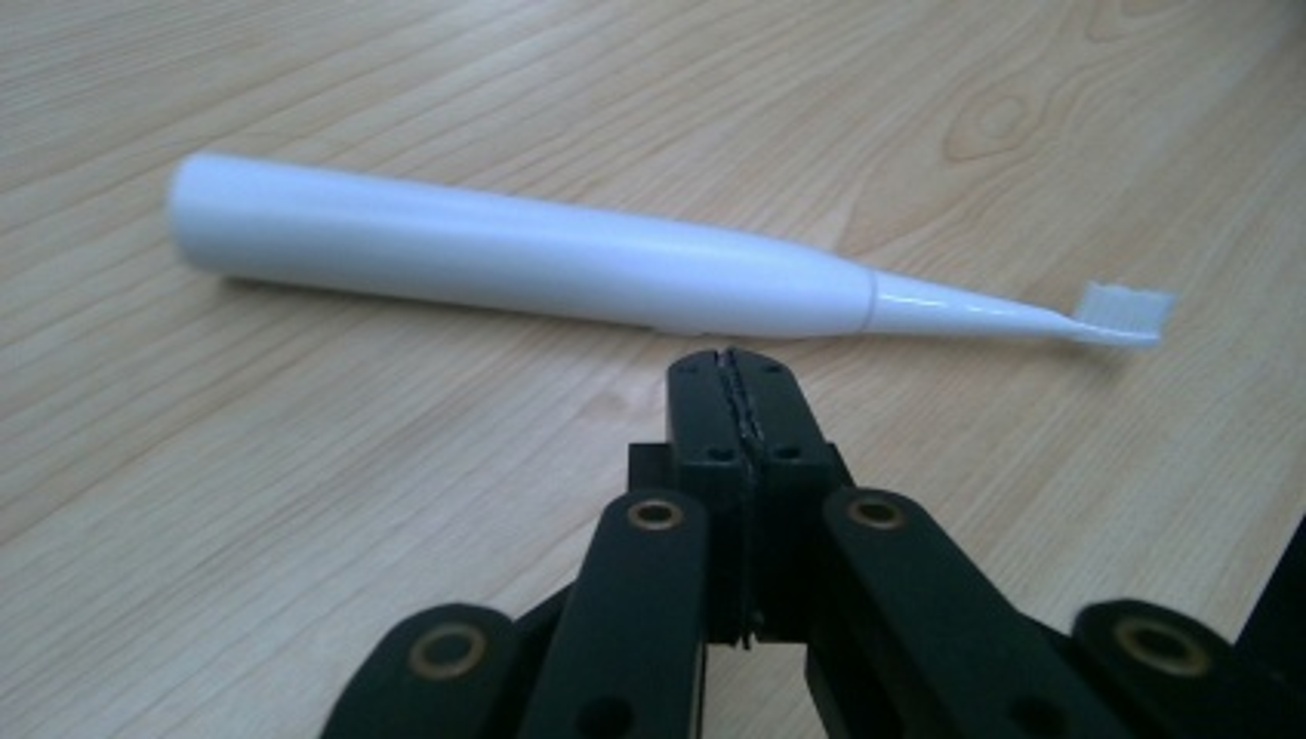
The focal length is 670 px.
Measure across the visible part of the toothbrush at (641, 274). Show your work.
True size ≈ 22.4 cm
Edges: (171, 207), (1144, 346)
Size in the image = sqrt((1144 - 171)^2 + (346 - 207)^2) = 983 px
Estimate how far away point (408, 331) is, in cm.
14.9
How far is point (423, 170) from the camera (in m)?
0.168
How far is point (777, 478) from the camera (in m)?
0.076
